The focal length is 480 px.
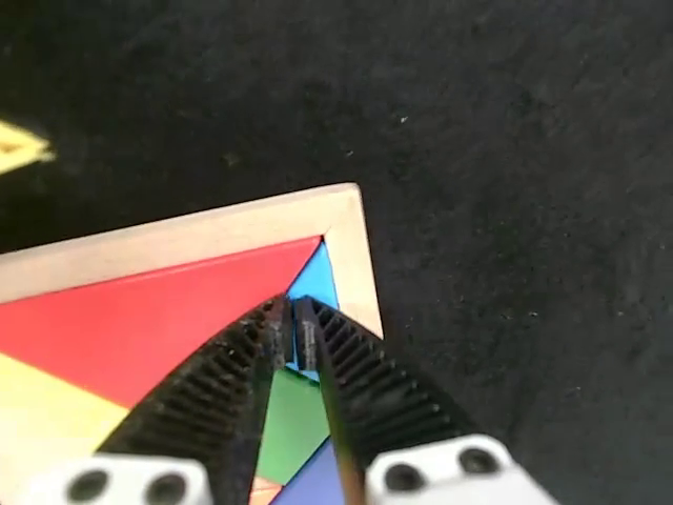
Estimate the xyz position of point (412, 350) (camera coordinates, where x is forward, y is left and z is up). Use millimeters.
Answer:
(145, -25, -32)

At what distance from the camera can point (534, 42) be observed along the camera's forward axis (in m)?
0.11

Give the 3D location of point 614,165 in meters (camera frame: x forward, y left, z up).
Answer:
(0.128, -0.076, 0.021)

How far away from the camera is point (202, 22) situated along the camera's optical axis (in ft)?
0.34

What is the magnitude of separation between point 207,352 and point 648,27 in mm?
129

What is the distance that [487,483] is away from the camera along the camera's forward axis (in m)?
0.07

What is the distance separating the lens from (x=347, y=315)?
13.1 centimetres

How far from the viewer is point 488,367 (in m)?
0.15

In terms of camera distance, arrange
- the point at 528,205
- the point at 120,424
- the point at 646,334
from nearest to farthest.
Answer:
the point at 120,424 < the point at 528,205 < the point at 646,334

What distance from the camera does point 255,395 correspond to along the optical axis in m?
0.10

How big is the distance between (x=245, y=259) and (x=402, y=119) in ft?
0.17

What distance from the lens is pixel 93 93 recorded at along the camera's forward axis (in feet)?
0.35

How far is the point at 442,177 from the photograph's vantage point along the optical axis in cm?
12.5

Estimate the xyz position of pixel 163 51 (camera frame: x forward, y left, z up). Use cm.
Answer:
(10.6, 3.7, 4.3)

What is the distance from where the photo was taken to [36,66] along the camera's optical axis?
10.4 cm

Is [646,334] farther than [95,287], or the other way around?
[646,334]

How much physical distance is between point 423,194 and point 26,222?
0.10 m

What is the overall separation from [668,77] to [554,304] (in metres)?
0.07

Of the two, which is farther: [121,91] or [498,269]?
[498,269]

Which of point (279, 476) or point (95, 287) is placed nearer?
point (95, 287)

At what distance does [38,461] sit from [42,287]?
0.06m

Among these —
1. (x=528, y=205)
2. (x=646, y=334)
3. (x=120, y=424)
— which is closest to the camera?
(x=120, y=424)

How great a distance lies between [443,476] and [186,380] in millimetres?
52
